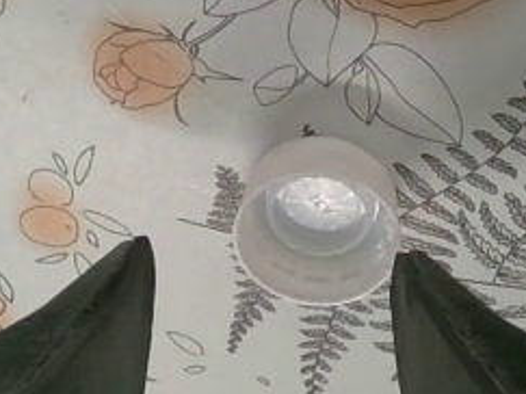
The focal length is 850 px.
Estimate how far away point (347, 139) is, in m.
0.161
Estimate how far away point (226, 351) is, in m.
0.194
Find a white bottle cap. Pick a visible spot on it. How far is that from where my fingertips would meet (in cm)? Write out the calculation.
Where the fingertips would meet: at (271, 262), depth: about 14.9 cm
White bottle cap: at (317, 232), depth: about 16.1 cm
Forward = object depth - fingertip depth = 16.1 - 14.9 = 1.2 cm
Right of the fingertips: about 0.8 cm
Down from the fingertips: about -0.4 cm
Total distance = sqrt(forward^2 + right^2 + down^2) = sqrt(1.2^2 + 0.8^2 + (-0.4)^2) = 1.5 cm
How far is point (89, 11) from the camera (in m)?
0.154
